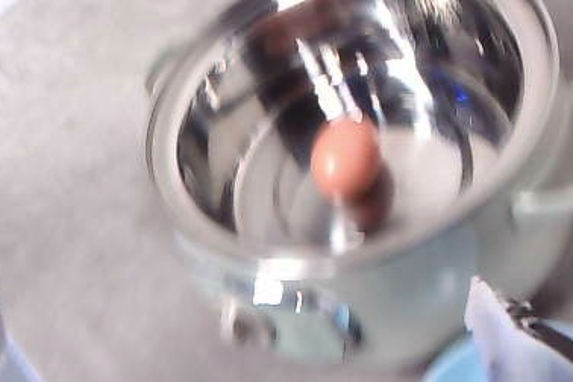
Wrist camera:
After going 43 cm forward, am I still short of the brown egg located at x=346, y=159?
A. Yes
B. No
Answer:
B.
